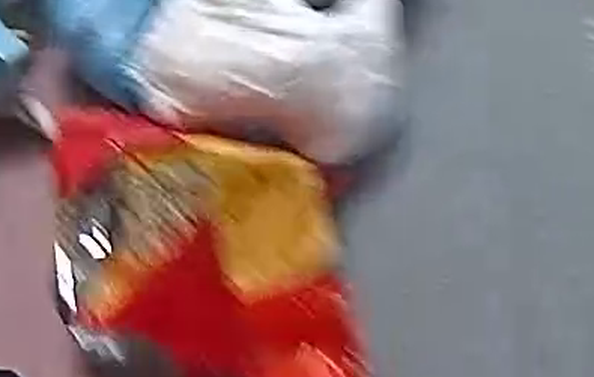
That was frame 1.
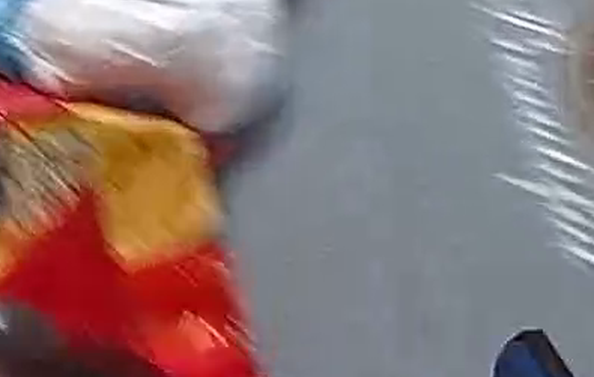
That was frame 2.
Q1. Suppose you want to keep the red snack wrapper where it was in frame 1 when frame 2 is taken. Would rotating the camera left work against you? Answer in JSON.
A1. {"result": "no"}

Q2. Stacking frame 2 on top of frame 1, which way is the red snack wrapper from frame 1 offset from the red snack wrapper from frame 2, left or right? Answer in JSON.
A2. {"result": "right"}

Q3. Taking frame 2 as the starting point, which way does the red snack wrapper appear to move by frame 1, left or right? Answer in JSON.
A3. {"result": "right"}

